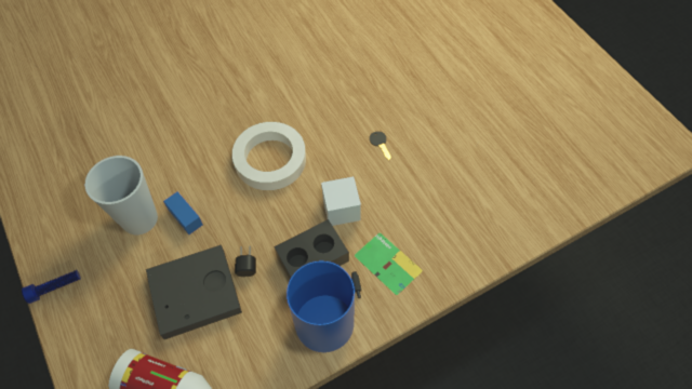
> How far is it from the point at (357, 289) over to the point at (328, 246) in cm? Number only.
7.9
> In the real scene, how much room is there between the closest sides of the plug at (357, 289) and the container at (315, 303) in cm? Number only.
1.6
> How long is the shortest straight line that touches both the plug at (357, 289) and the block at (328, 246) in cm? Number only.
1.9
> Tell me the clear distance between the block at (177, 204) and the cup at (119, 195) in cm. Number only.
1.4
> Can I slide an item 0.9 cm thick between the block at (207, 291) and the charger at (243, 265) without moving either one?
nope
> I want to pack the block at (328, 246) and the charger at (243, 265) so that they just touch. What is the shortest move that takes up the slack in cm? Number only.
2.8
